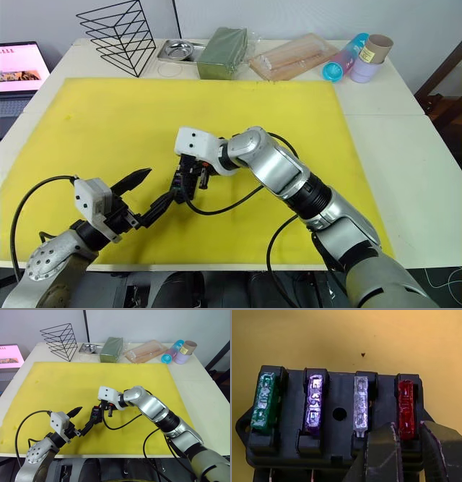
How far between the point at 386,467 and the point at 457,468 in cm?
1.6

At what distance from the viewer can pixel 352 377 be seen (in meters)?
0.12

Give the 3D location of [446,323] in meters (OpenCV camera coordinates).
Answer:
(0.051, -0.037, 0.153)

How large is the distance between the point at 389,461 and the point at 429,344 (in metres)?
0.09

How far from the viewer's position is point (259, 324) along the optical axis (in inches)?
6.05

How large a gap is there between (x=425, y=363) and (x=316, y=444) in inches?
2.74

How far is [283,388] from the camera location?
11.8 centimetres

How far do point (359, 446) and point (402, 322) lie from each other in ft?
0.25

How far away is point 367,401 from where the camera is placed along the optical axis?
0.11 m

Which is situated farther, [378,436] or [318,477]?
[318,477]

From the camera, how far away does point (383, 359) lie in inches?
5.78

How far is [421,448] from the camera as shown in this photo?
106 mm

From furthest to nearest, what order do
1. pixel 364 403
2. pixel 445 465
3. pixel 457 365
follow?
pixel 457 365, pixel 364 403, pixel 445 465

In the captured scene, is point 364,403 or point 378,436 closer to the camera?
point 378,436

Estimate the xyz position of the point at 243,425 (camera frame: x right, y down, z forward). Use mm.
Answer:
(-43, 12, 132)

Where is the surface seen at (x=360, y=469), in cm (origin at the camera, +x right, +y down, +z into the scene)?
(0.3, 1.8, 7.3)

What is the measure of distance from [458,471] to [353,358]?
9.0 centimetres

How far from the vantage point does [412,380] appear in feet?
0.39

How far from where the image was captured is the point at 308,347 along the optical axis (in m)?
0.15

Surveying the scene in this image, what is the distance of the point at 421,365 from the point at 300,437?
69 millimetres

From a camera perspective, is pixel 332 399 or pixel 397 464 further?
pixel 332 399

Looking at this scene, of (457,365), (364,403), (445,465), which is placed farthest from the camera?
(457,365)

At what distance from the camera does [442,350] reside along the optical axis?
14.7 centimetres
